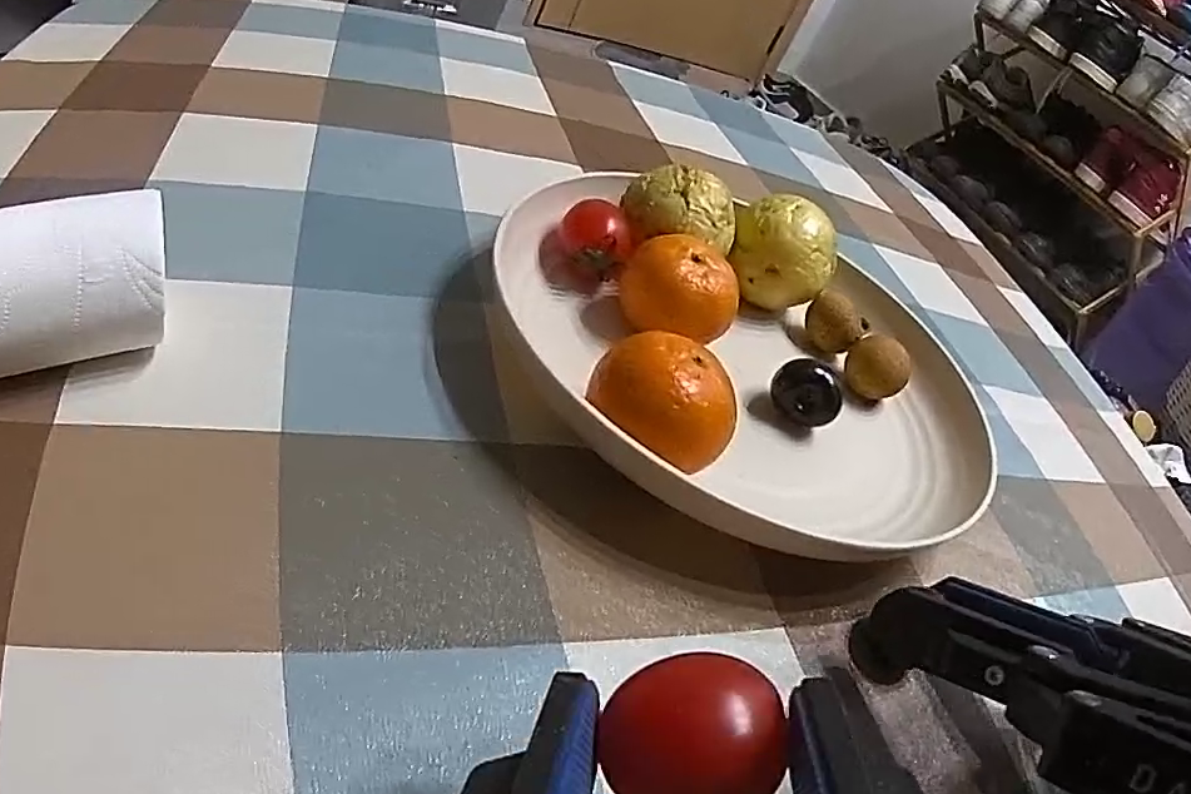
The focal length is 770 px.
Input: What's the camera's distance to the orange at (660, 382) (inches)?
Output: Depth: 7.8 inches.
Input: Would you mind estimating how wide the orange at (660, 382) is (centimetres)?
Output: Somewhere near 4.1 centimetres.
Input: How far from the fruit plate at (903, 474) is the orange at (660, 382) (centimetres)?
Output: Looks like 12.6 centimetres.
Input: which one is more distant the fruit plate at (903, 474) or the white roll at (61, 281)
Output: Probably the fruit plate.
